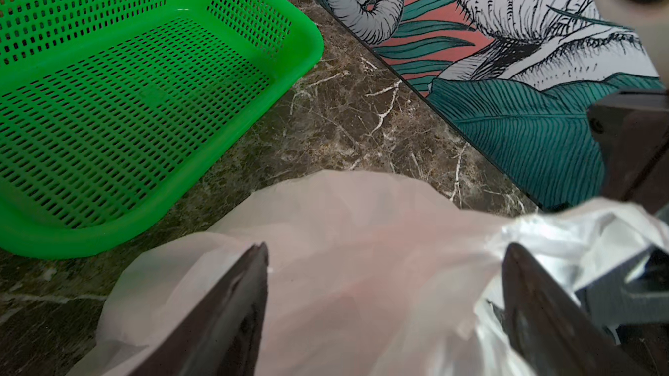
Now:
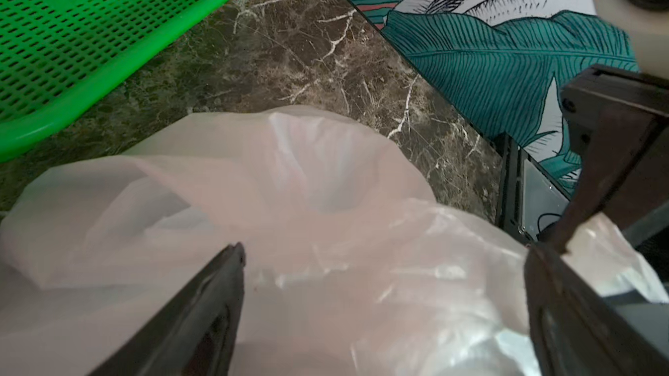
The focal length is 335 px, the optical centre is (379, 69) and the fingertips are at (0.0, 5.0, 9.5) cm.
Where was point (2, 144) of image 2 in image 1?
[112, 234]
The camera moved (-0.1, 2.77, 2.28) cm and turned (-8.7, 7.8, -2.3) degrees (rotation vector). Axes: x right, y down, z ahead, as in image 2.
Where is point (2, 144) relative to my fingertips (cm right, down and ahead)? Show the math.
Same point in image 1: (112, 234)
Lens distortion: small, but non-square pixels can throw off triangulation
Depth by eye: about 19.1 cm
Right of the camera: about -21.6 cm
Down from the camera: about 4.1 cm
Offset = (right, down, depth) - fingertips = (-21.6, 4.1, 19.1) - (0.0, 5.0, 9.5) = (-21.6, -0.9, 9.6) cm
Between the fingers? no
